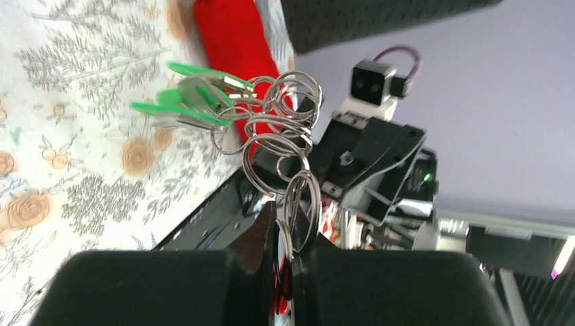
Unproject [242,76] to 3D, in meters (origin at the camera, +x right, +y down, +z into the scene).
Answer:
(-0.065, -0.126, 0.409)

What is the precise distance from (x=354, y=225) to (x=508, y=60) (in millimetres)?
1080

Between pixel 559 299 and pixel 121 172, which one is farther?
pixel 559 299

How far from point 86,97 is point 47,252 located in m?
0.135

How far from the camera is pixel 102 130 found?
0.272 metres

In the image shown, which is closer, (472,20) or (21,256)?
(21,256)

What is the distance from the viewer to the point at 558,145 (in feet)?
2.139

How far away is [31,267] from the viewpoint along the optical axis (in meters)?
0.228

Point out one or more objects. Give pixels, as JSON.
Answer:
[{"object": "green keys", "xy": [192, 102]}]

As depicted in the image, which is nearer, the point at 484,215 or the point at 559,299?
the point at 484,215

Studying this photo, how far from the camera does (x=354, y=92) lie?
1.112 ft

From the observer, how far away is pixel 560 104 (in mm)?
604

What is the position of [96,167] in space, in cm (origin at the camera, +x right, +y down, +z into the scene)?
(-17.9, 0.1, 26.9)

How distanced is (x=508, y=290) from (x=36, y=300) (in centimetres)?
585.3

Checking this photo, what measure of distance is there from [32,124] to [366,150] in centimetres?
28.5

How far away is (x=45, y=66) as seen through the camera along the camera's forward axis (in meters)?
0.224

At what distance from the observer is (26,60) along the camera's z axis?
213mm

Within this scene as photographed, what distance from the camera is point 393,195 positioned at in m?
0.279
